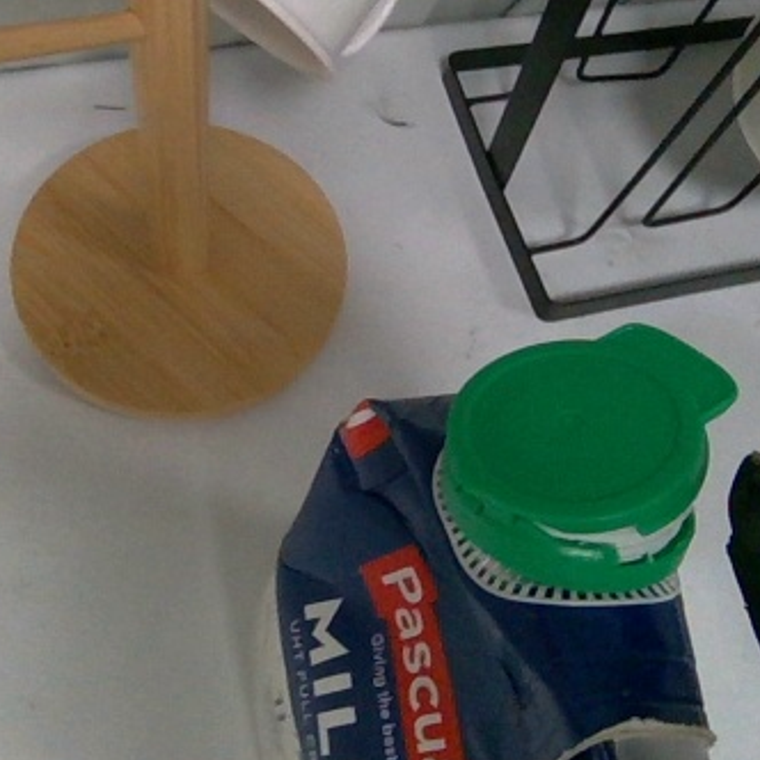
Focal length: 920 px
(1) From the wrist camera view, is the green cap located at (573, 438) on the gripper's left side? Yes or no?
Solution: No.
(2) In which lateral direction, left or right, does the wooden stand located at (177, 255) sit relative to the gripper?
Solution: I'd say left.
(3) how far in front of the tool tip is the wooden stand located at (177, 255), along the approach
In metres, please. A rough figure will do.
Solution: I'd say 0.20 metres.
